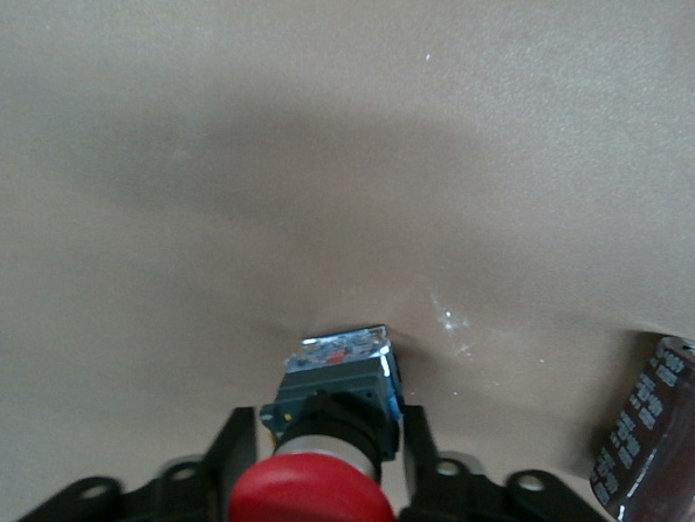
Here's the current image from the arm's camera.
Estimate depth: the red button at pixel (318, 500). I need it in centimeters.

10.1 cm

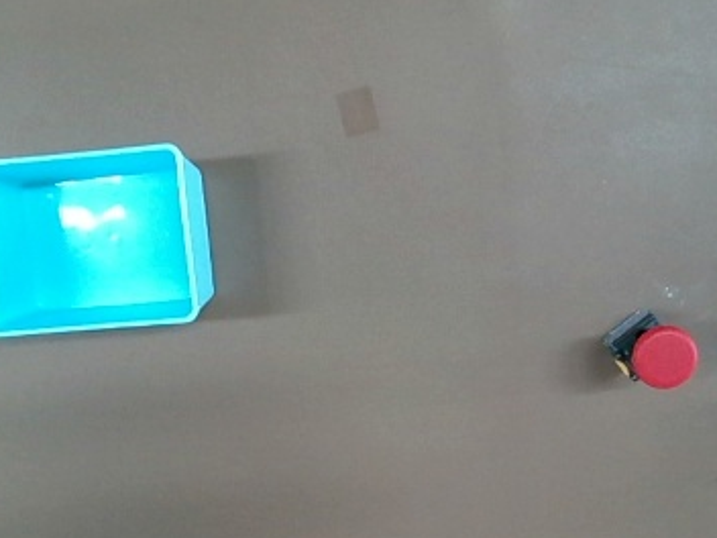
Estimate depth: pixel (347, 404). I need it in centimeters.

55.5 cm

